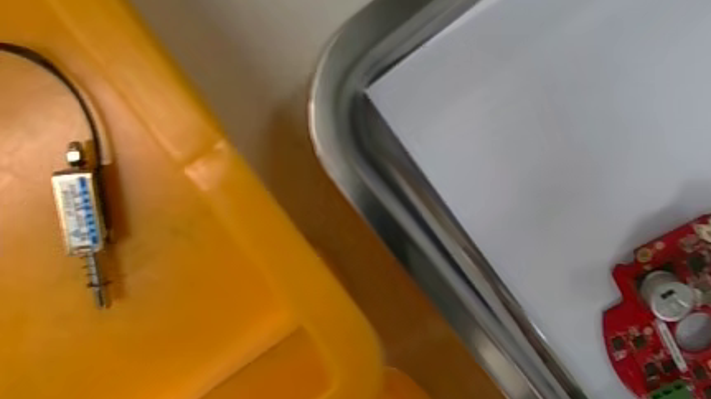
For someone being photographed and looking back at this camera, is the silver capacitor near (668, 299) on their right or left? -> Left.
Would pulling the silver capacitor to the left bring it closer to the centre of the photo? -> Yes.
